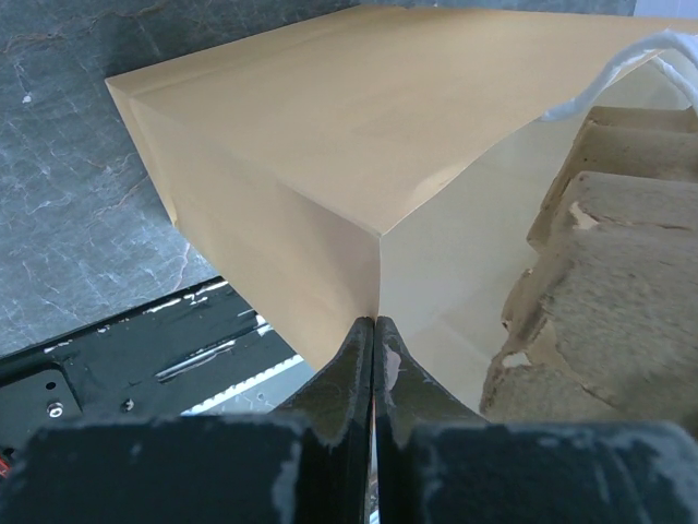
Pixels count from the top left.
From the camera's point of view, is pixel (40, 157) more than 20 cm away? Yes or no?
yes
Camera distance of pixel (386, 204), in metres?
~0.129 m
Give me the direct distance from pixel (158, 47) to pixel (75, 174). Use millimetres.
~99 mm
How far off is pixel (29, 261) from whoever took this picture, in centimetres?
~32.4 cm
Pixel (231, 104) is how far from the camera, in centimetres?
~21.7 cm
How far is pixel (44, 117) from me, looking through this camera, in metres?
~0.297 m
